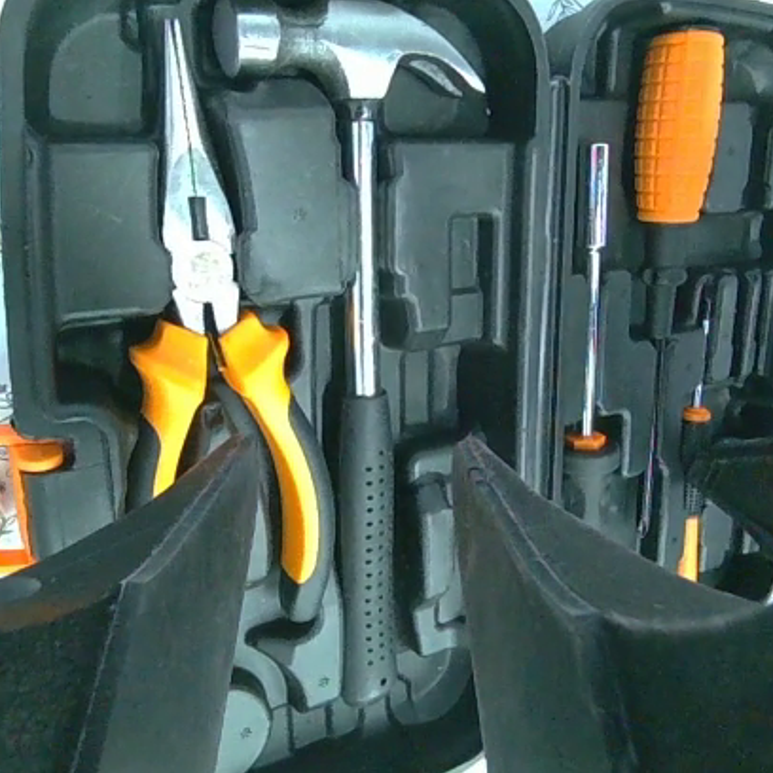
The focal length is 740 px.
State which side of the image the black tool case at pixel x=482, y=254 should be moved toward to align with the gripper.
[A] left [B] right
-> [A] left
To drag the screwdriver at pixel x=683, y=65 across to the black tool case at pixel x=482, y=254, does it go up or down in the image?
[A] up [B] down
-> [B] down
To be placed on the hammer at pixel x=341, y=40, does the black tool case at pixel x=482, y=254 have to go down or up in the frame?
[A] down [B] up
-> [B] up
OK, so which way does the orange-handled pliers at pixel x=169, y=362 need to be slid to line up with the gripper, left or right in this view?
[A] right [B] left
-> [A] right
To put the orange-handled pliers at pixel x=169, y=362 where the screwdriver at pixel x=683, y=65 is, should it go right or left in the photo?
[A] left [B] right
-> [B] right
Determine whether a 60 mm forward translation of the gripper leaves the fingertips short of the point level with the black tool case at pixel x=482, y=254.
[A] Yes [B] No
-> [A] Yes
